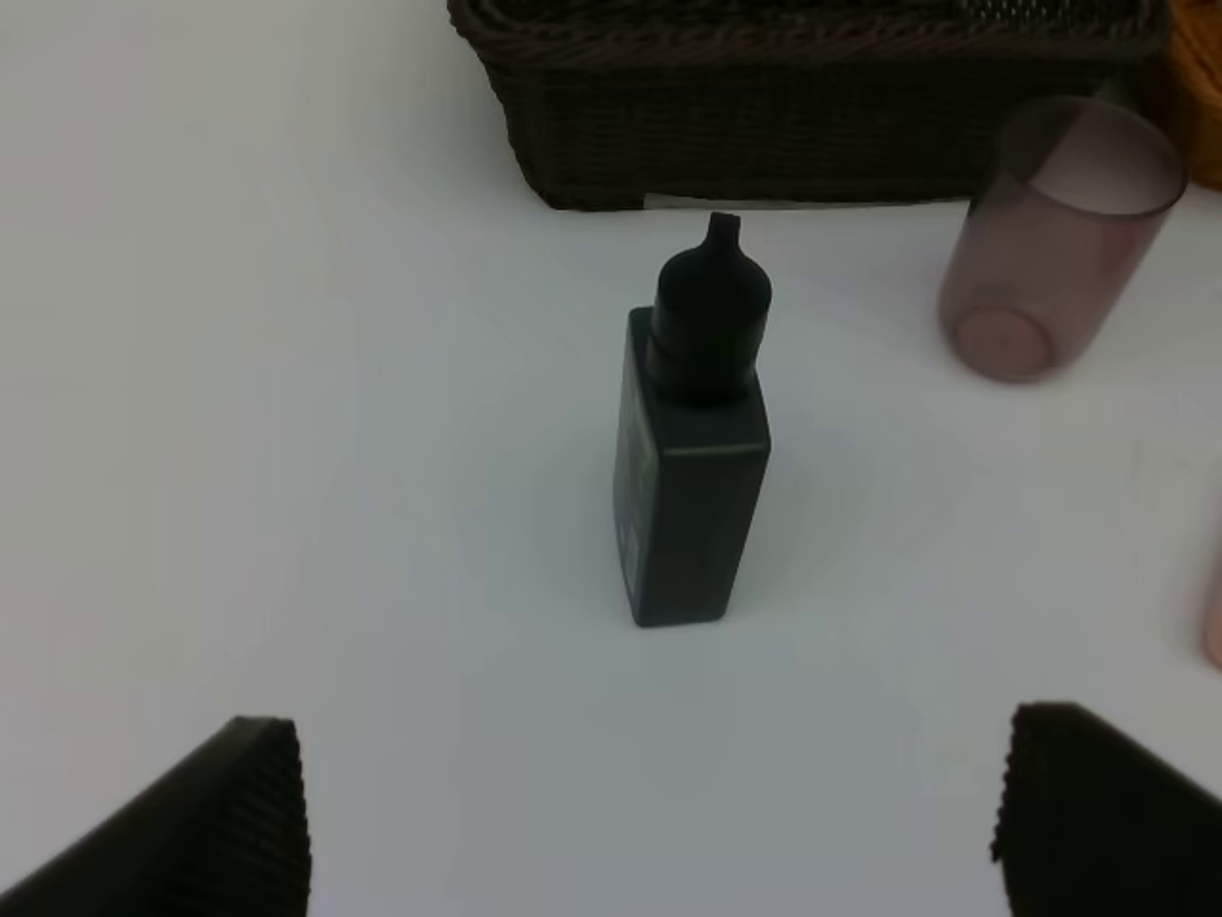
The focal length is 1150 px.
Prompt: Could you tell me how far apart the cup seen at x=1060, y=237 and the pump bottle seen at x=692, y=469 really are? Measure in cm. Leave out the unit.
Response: 18.8

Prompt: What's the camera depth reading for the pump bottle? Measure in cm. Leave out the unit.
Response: 33.3

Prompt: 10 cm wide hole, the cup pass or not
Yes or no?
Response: Yes.

